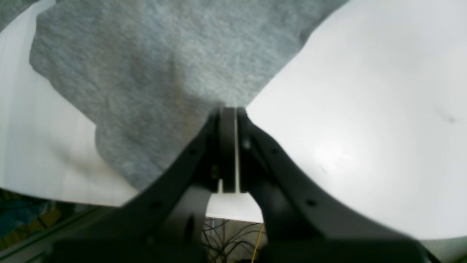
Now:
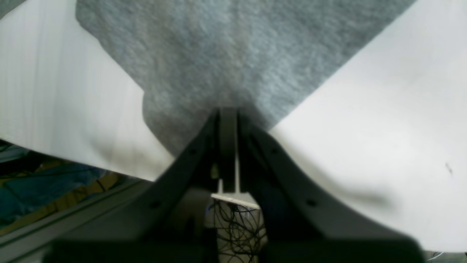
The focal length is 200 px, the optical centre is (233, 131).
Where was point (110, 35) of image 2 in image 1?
[62, 78]
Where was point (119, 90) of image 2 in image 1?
[71, 125]
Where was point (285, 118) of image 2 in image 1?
hidden
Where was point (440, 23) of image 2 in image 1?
[305, 75]
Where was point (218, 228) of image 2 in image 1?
hidden
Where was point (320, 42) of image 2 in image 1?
[234, 87]
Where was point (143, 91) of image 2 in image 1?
[95, 125]
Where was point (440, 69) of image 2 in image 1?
[309, 104]
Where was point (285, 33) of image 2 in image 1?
[210, 80]
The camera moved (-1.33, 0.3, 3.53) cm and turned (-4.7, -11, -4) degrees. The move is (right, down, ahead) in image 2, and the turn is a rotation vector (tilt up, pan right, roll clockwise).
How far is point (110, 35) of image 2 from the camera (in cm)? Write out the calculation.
In image 1: (62, 78)
Lens distortion: small
With the camera's turn undone = (62, 78) rotated by (4.7, 11, 4) degrees = (120, 59)
Shift in y = 59 − 35 = 24 px
Pixels from centre = 59 − 131 = -72 px
Depth = (focal length × move down − pixels from centre × move ahead) / shift = (200 × 0.3 − (-72) × 3.53) / 24 = (60 − (-254.16)) / 24 = 314.16 / 24 = 13.1 cm
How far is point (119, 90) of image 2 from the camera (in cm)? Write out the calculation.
In image 1: (71, 125)
Lens distortion: small
With the camera's turn undone = (71, 125) rotated by (4.7, 11, 4) degrees = (127, 101)
Shift in y = 101 − 90 = 11 px
Pixels from centre = 101 − 131 = -30 px
Depth = (focal length × move down − pixels from centre × move ahead) / shift = (200 × 0.3 − (-30) × 3.53) / 11 = (60 − (-105.9)) / 11 = 165.9 / 11 = 15.1 cm
